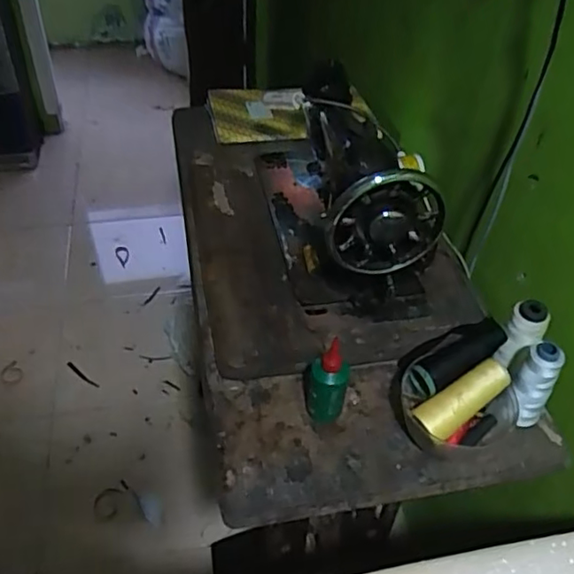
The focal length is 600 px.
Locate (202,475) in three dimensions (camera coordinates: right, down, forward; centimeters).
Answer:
(-19.7, 43.9, 139.1)

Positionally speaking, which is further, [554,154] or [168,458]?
[168,458]

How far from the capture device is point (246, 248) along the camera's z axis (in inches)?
33.11

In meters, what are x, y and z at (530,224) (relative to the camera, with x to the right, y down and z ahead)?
(0.316, -0.081, 0.775)

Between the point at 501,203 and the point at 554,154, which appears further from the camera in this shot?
the point at 501,203

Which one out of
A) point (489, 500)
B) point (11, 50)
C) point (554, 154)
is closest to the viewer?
point (554, 154)

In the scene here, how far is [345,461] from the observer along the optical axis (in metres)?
0.640

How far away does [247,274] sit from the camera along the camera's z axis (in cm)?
80.7

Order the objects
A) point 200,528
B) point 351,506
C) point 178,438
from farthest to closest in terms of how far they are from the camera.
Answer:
point 178,438
point 200,528
point 351,506

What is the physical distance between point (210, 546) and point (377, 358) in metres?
0.788

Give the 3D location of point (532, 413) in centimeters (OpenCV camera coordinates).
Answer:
(27.3, 14.0, 66.4)

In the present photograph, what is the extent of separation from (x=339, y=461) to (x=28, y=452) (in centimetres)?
105.0

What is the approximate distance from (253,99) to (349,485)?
0.797m

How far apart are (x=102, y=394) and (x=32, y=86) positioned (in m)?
1.323

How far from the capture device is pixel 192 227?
2.977ft

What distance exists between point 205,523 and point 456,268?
84.1 cm

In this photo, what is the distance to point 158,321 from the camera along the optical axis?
5.785 feet

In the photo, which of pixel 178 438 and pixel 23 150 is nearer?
pixel 178 438

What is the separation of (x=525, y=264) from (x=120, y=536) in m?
1.044

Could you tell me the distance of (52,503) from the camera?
1.363 m

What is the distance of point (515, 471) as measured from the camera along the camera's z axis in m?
0.651

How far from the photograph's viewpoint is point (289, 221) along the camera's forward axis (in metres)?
0.910

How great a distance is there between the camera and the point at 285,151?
103.5cm
